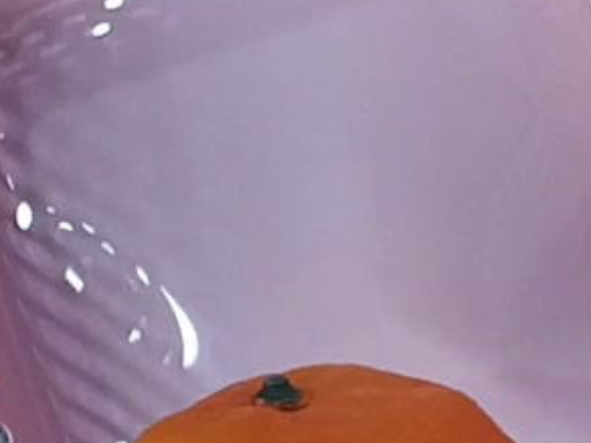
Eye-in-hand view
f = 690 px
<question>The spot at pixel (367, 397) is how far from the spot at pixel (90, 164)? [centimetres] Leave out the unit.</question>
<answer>12</answer>
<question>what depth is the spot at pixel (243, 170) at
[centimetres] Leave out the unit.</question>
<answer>18</answer>
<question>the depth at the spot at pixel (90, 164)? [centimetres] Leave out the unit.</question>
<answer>19</answer>
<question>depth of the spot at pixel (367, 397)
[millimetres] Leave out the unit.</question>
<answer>95</answer>
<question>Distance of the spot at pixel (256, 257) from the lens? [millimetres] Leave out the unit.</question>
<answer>182</answer>
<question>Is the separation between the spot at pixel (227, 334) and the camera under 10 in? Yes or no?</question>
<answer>Yes.</answer>
